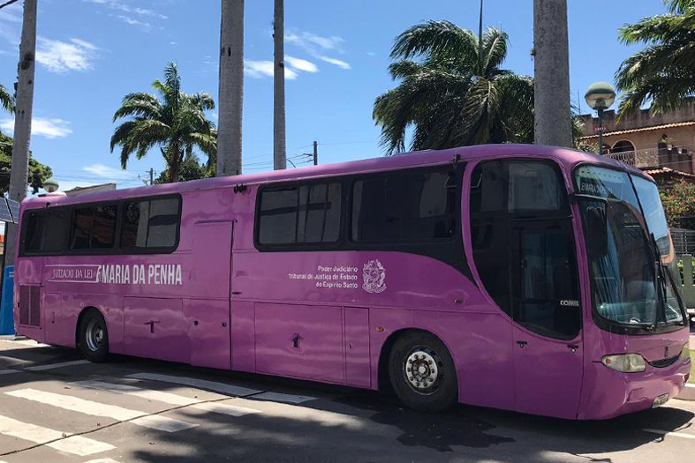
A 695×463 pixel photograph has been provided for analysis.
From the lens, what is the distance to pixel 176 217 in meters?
9.97

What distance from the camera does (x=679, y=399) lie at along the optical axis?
773 centimetres

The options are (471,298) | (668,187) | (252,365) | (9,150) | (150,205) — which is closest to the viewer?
(471,298)

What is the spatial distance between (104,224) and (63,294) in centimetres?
192

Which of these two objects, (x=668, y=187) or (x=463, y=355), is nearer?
(x=463, y=355)

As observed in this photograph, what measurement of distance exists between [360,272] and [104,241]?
5874mm

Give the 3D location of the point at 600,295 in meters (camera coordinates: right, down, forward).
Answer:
(2.48, 0.63, 5.86)

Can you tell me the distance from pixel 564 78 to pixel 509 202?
13.1ft

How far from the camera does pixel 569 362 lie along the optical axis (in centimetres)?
589

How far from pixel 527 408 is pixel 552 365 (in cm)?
55

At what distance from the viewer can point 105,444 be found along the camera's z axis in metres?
5.86

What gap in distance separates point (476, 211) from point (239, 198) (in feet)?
13.0

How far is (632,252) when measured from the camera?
623 cm

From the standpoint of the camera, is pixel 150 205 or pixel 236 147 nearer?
pixel 150 205

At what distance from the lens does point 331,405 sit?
758 cm

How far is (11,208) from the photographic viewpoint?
15.9m

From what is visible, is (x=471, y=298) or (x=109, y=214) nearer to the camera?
(x=471, y=298)

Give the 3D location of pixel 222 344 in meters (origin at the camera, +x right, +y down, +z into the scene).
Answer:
(-1.91, 1.74, 9.16)

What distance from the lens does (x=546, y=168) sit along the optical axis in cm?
637

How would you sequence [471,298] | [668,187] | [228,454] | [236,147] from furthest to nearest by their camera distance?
[668,187] → [236,147] → [471,298] → [228,454]

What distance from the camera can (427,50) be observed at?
1872 cm

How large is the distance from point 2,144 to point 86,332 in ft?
95.1

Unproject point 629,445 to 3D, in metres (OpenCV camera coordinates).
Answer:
(2.74, 2.09, 5.80)
